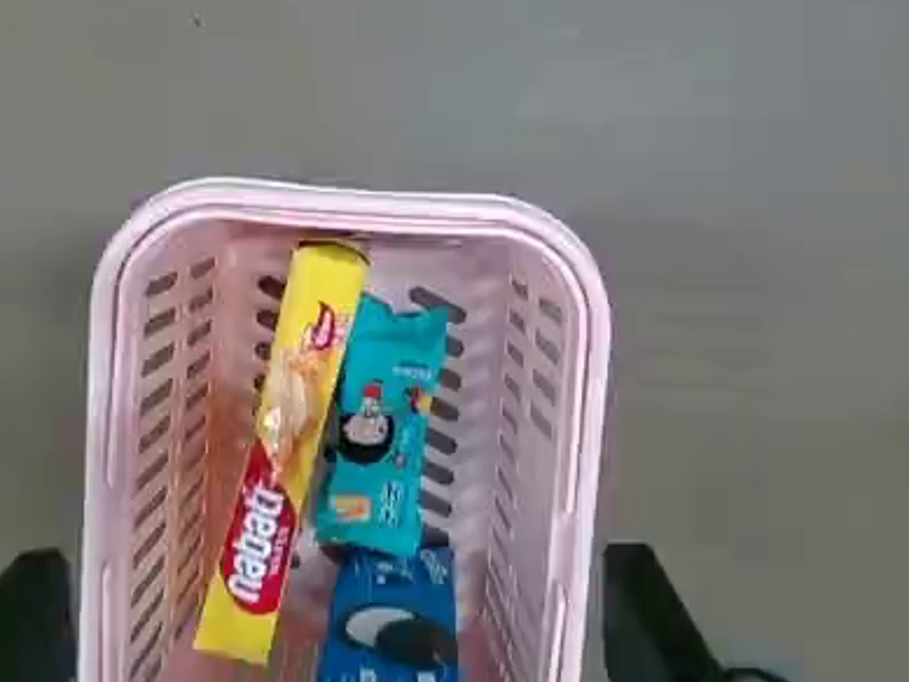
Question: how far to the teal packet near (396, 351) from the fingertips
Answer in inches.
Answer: Approximately 12.3 in.

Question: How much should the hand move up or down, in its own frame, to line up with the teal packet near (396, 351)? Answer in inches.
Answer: Down by 1.7 in.

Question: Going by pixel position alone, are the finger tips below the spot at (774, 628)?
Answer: No.

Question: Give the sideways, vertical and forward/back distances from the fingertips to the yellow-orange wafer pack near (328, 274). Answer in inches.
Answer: Left by 0.9 in / up by 0.3 in / forward by 9.7 in.

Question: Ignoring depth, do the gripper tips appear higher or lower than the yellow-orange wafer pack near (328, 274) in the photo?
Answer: Lower.

